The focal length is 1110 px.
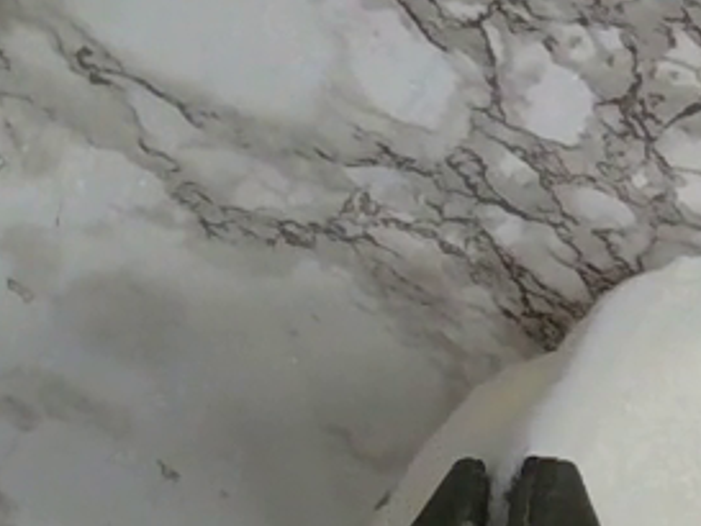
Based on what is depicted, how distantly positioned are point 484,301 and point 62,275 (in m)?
0.105

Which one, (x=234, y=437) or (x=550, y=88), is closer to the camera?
(x=234, y=437)

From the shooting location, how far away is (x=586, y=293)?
0.310m

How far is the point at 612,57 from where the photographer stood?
0.310 metres

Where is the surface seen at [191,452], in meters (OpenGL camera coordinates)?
(-0.037, -0.047, -0.280)

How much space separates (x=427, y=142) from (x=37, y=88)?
9.3 centimetres

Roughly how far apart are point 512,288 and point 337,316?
0.162 feet

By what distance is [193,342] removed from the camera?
0.280 m

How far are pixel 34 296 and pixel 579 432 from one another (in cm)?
14.1

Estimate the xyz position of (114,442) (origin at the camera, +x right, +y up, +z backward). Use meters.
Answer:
(-0.054, -0.043, -0.275)

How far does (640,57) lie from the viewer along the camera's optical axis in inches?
12.32

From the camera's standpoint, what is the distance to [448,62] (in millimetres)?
297

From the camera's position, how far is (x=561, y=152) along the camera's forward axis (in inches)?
12.06

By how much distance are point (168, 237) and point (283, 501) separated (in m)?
0.071

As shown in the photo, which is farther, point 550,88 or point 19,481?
point 550,88

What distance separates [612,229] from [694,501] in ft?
0.277

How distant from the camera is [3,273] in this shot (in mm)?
268

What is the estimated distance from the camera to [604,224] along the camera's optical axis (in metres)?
0.311

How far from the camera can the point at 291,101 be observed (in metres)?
0.285

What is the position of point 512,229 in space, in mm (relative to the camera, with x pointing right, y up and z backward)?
(45, 9, -303)
